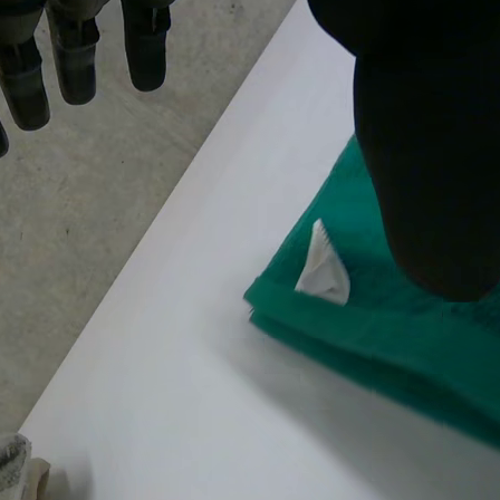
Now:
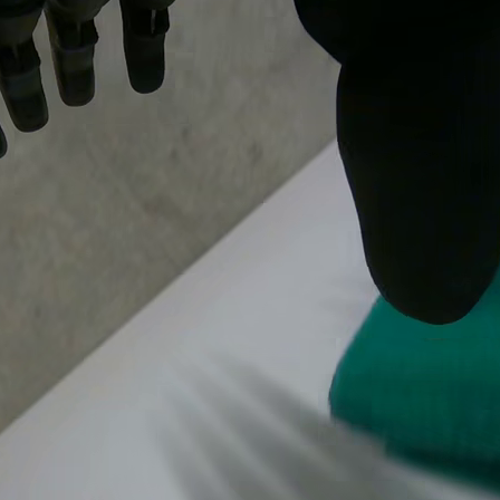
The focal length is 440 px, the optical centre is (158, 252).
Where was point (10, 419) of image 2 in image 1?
[74, 334]
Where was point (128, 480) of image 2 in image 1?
[200, 324]
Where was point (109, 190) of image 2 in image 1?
[100, 90]
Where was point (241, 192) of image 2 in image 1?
[232, 56]
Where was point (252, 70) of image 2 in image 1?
out of view
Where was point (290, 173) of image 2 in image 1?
[277, 21]
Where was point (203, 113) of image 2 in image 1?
out of view
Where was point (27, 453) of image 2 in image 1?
[99, 350]
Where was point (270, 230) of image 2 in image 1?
[271, 79]
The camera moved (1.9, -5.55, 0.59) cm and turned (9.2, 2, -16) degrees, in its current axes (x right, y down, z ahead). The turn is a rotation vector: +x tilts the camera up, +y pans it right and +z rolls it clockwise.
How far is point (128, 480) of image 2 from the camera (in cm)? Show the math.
Match in image 1: (200, 324)
Lens distortion: small
Without the rotation = (200, 324) rotated by (-9.2, -2, 16) degrees = (154, 405)
Parallax in y = 405 − 480 = -75 px
Pixels from centre = 405 − 252 = 153 px
Depth = (focal length × move down − pixels from centre × move ahead) ÷ parallax = (440 × (-5.55) − 153 × 0.59) ÷ (-75) = (-2442 − 90.27) ÷ (-75) = -2532.27 ÷ (-75) = 33.8 cm
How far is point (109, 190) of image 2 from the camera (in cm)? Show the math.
Match in image 1: (100, 90)
Lens distortion: small
Without the rotation = (100, 90) rotated by (-9.2, -2, 16) degrees = (123, 154)
Parallax in y = 154 − 190 = -36 px
Pixels from centre = 154 − 252 = -98 px
Depth = (focal length × move down − pixels from centre × move ahead) ÷ parallax = (440 × (-5.55) − (-98) × 0.59) ÷ (-36) = (-2442 − (-57.82)) ÷ (-36) = -2384.18 ÷ (-36) = 66.2 cm
